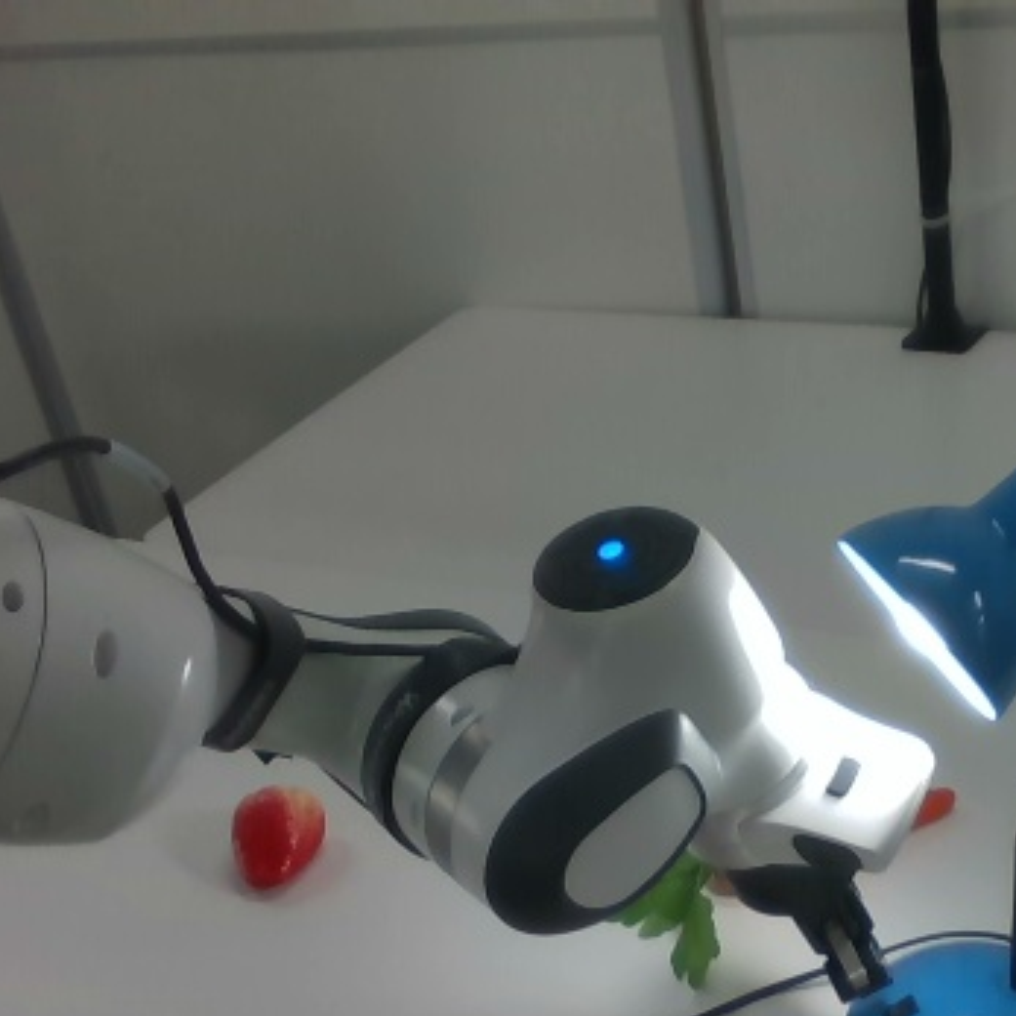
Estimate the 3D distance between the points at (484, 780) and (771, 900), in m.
0.196
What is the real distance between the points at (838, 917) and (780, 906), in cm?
3.3
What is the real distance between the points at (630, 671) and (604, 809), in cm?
5.6
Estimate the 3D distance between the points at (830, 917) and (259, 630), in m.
0.317
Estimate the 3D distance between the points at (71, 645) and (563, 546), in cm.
24.3
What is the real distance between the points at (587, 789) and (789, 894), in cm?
17.8
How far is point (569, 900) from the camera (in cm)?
72.2
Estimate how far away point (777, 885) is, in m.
0.848
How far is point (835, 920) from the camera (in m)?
0.880
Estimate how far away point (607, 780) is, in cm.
71.2
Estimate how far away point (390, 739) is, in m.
0.757
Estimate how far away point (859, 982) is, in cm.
87.9
